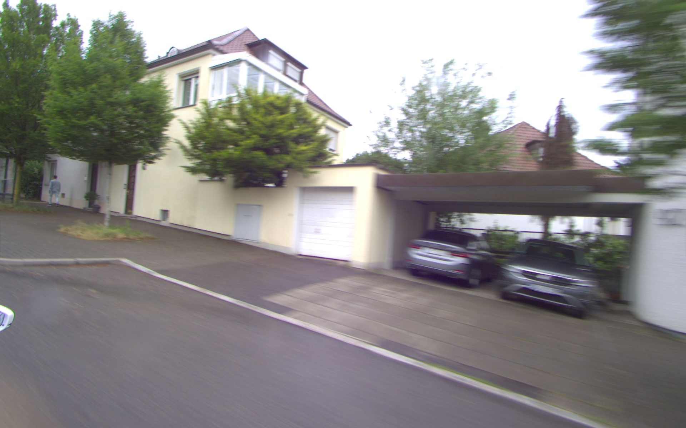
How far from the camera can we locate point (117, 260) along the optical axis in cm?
785

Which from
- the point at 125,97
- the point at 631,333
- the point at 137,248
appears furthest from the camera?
the point at 125,97

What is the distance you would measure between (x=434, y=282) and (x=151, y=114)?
9.74m

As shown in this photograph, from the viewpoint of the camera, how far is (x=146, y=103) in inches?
417

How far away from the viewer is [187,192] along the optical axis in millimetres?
14255

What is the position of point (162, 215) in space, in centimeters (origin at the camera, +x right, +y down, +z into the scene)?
(-788, -35, 1527)

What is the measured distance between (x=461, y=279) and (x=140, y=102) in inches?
410

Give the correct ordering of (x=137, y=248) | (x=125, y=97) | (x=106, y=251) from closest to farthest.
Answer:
(x=106, y=251) → (x=137, y=248) → (x=125, y=97)

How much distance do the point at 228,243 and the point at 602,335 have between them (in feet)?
34.2

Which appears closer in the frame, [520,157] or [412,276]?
[520,157]

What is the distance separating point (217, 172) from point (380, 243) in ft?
19.1

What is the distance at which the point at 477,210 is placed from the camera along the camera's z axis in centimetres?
1240

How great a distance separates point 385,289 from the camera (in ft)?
25.2

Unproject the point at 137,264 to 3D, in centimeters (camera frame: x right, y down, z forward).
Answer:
(-454, 87, 772)

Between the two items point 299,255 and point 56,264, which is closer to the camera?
point 56,264

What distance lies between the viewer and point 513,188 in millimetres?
8509

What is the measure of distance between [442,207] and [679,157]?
30.9ft

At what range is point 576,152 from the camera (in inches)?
190

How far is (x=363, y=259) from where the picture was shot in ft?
32.2

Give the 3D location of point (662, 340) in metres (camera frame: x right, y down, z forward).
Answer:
(5.75, 2.03, 6.37)

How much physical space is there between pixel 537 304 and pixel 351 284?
4536mm

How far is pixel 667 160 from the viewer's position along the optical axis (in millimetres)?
3806
